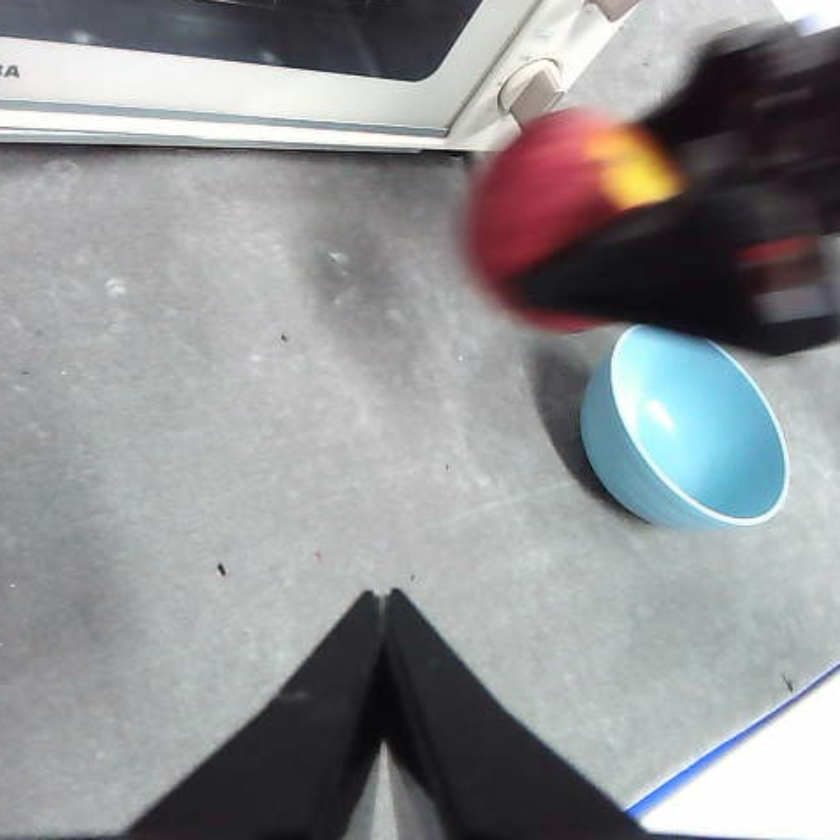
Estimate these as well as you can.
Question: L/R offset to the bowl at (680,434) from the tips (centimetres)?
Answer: 17.9 to the right

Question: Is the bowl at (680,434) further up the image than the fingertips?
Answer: yes

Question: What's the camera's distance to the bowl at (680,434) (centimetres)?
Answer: 48.5

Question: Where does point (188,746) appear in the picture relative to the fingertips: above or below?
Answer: below

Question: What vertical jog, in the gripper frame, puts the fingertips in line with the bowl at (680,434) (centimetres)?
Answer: 10.8 down

